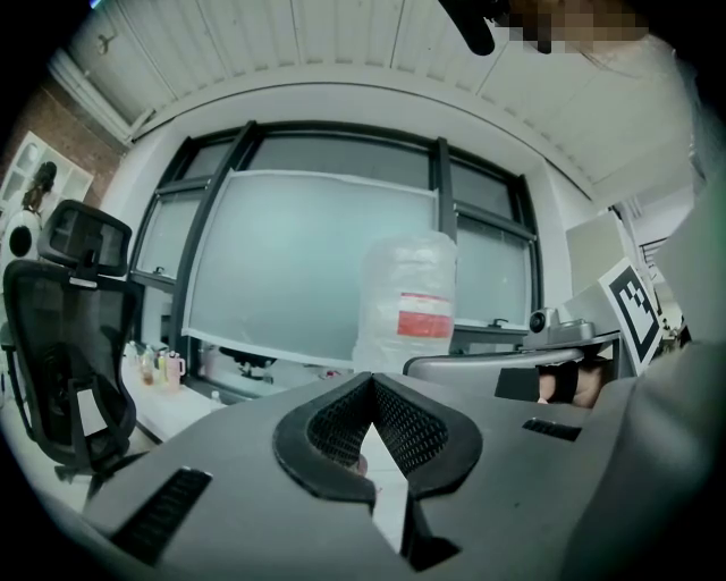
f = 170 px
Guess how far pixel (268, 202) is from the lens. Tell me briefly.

The range from the camera to pixel (268, 202) is 99.5 centimetres.

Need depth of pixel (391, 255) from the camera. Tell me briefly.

Pixel (391, 255) lies at roughly 41.3 centimetres from the camera.

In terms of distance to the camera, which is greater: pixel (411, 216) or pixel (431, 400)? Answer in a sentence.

Between pixel (431, 400) and pixel (411, 216), the one that lies farther from the camera is pixel (411, 216).

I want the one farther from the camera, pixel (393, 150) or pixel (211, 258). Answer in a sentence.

In terms of distance to the camera, between pixel (393, 150) and pixel (211, 258) the larger belongs to pixel (393, 150).

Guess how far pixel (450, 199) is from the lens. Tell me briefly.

From the lens, pixel (450, 199) is about 99.8 centimetres away.

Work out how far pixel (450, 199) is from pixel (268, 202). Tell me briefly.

Pixel (450, 199) and pixel (268, 202) are 122.3 centimetres apart.

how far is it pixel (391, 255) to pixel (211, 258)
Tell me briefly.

The distance from pixel (391, 255) to pixel (211, 258) is 123.5 centimetres.

